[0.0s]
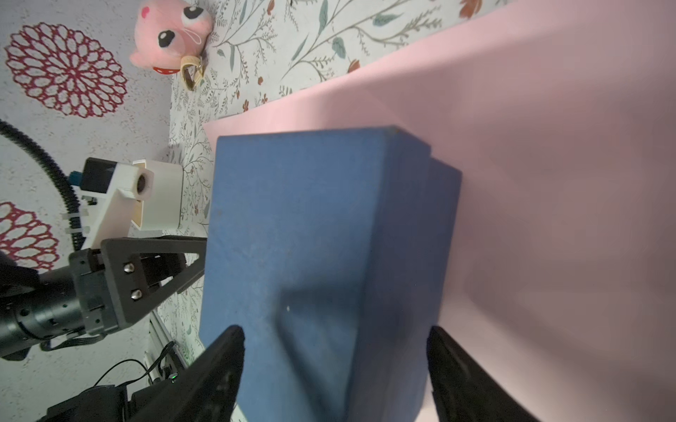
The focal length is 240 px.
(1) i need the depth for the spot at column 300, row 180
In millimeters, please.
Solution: Somewhere near 90 mm.
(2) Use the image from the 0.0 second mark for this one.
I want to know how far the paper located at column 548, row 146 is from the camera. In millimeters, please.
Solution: 100 mm or so.
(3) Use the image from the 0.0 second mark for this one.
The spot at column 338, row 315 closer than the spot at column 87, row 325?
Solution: yes
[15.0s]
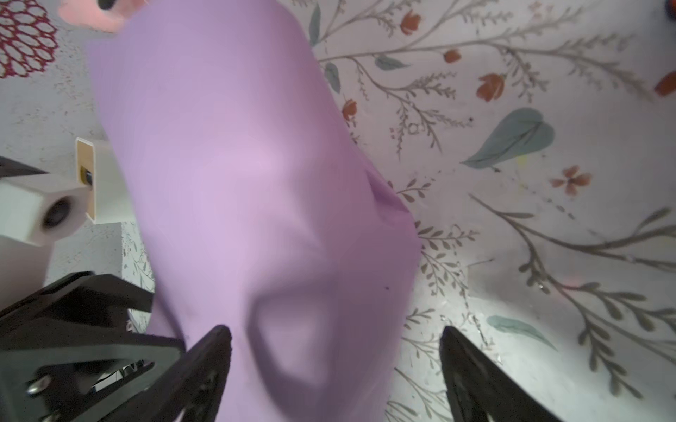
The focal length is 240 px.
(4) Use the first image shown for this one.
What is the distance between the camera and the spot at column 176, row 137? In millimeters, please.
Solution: I'd estimate 515 mm.
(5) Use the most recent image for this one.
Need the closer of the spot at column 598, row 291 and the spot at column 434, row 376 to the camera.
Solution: Pretty sure it's the spot at column 598, row 291.
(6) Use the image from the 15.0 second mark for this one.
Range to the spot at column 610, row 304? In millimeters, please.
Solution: 89 mm.
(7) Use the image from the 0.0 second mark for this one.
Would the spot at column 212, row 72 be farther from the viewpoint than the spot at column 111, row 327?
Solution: yes
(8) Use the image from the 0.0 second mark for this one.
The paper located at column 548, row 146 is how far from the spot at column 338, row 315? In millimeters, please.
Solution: Just about 108 mm.
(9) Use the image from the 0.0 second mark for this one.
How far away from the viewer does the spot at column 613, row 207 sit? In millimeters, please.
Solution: Roughly 87 mm from the viewpoint.
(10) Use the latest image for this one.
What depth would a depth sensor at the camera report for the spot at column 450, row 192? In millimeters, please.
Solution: Around 121 mm.
